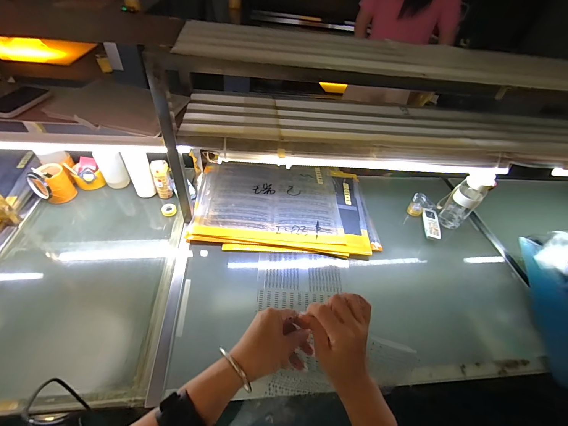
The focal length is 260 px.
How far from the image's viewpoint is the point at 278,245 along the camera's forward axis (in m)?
0.84

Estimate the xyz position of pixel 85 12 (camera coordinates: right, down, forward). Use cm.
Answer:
(-112.3, -113.4, 150.1)

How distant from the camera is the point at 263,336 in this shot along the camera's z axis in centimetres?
35.2

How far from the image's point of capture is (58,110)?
27.61 inches

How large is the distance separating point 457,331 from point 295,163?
0.65 metres

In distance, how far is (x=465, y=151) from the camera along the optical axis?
773 millimetres

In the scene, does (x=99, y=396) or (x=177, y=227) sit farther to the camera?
(x=177, y=227)

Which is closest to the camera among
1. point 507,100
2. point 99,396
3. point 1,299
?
point 99,396

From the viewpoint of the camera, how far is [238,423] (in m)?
0.53

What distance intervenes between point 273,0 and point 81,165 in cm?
181.9

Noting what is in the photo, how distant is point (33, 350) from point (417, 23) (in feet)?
6.12

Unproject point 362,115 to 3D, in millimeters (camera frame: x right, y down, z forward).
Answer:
(263, -326, 882)

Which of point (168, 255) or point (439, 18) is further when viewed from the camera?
point (439, 18)

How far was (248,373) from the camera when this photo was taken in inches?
12.75

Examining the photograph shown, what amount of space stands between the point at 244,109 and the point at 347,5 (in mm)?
1867

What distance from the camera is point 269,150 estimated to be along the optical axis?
0.70 metres

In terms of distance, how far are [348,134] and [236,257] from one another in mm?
487

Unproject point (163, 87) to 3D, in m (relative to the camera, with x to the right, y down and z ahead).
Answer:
(-0.266, -0.278, 0.587)

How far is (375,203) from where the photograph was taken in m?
1.10

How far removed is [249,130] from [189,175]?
0.43m

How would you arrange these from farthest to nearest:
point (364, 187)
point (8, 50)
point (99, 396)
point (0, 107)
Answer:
point (8, 50) → point (364, 187) → point (0, 107) → point (99, 396)

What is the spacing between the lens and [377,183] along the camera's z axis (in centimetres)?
107.2

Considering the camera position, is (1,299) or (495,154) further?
(495,154)
